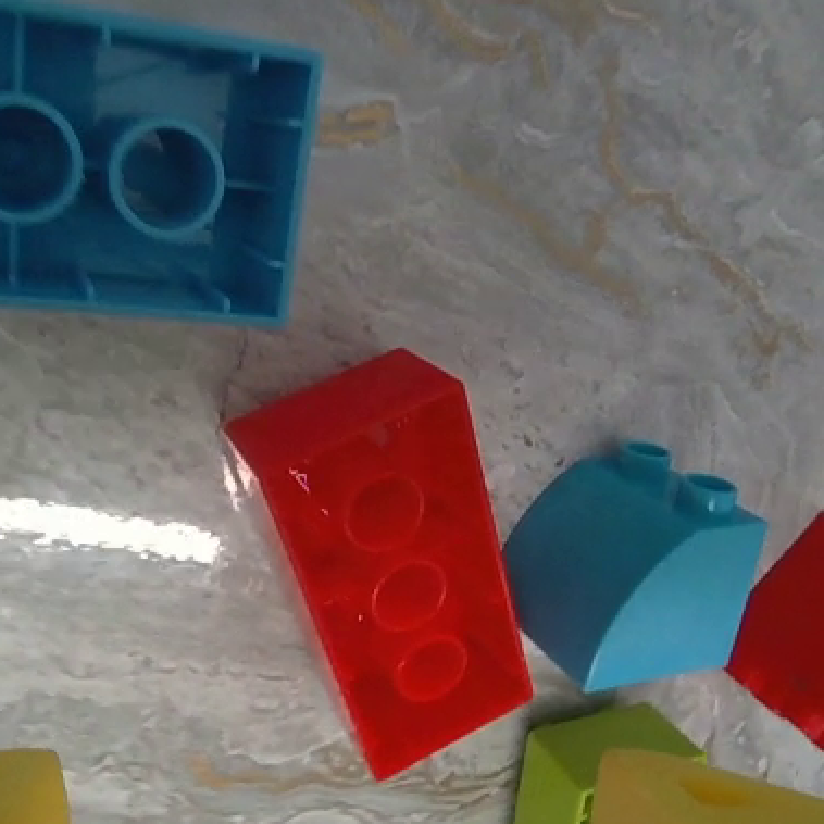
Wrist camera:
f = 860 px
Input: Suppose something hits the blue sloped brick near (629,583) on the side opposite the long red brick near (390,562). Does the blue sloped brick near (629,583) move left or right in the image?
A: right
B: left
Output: B
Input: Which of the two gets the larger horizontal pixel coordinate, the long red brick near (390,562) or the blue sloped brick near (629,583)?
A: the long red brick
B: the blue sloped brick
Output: B
